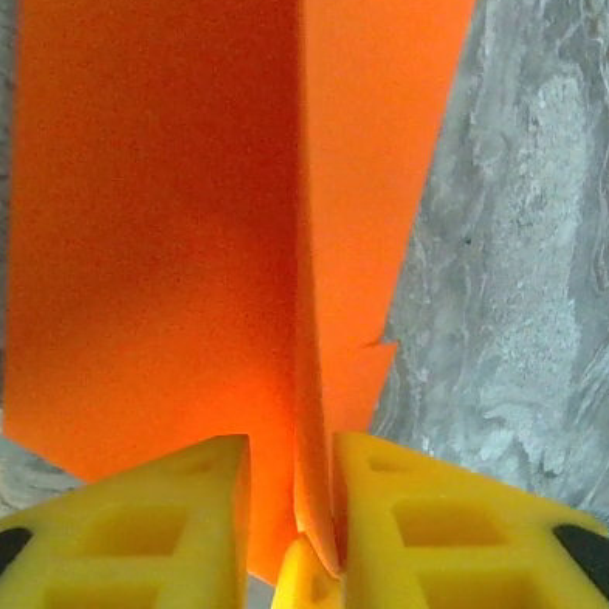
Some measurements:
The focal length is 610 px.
In the left-right direction, the orange sheet seen at x=239, y=34 is displaced from the claw by 1 centimetre to the left.
The distance between the lens and the orange sheet seen at x=239, y=34 is 10 centimetres.
In the tool frame, the up-or-down offset from the tool line to the orange sheet seen at x=239, y=34 is 6 centimetres up.
